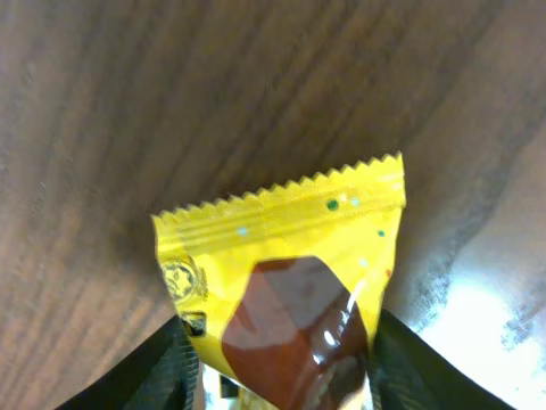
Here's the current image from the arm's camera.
From the yellow packet at (294, 251) to pixel (165, 220) it is 2.8 cm.
The camera is separated from the yellow packet at (294, 251) by 7.4 cm.
The photo places pixel (513, 46) at a depth of 7.0 cm.
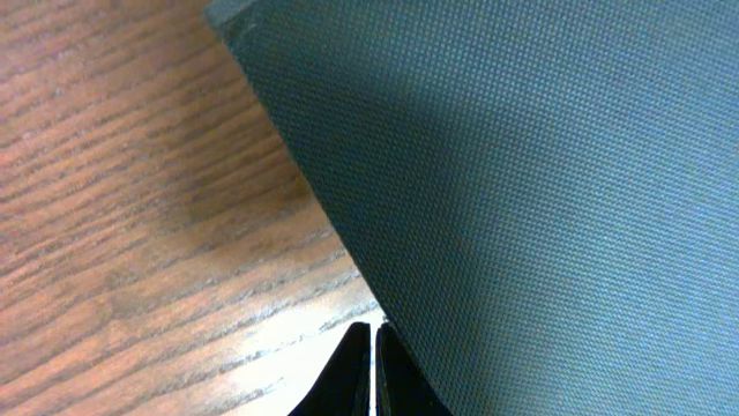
From pixel (209, 250) to pixel (49, 46) it is 8.6 cm.
The camera is separated from pixel (155, 130) by 13.2 cm.
The photo places pixel (162, 351) at a depth of 13.9 cm.
